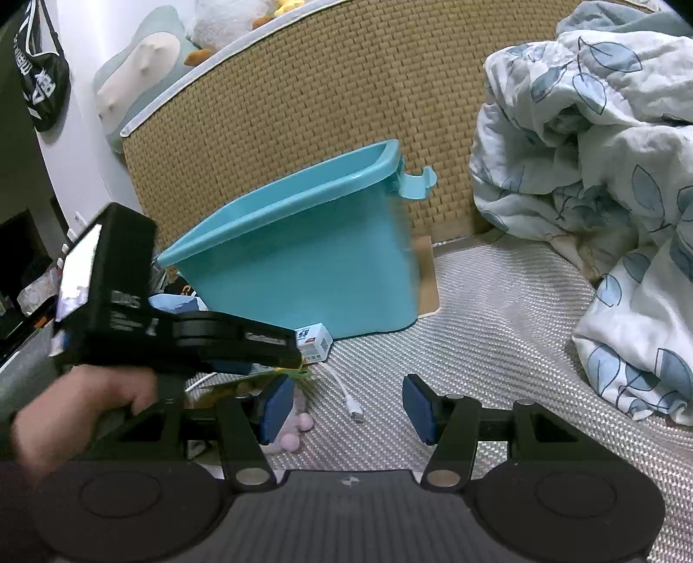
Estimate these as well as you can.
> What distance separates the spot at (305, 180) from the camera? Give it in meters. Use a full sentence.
Measured from the camera, the spot at (305, 180) is 0.384m away.
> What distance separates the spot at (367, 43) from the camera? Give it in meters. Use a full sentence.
Measured from the camera, the spot at (367, 43) is 0.357m away.
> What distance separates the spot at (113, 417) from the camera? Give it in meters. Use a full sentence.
Measured from the camera, the spot at (113, 417) is 0.125m away.
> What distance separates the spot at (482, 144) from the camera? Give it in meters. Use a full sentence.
Measured from the camera, the spot at (482, 144) is 0.302m away.
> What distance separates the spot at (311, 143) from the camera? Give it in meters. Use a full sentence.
Measured from the camera, the spot at (311, 143) is 0.446m away.
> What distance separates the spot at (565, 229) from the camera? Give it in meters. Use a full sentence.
Measured from the camera, the spot at (565, 229) is 0.254m away.
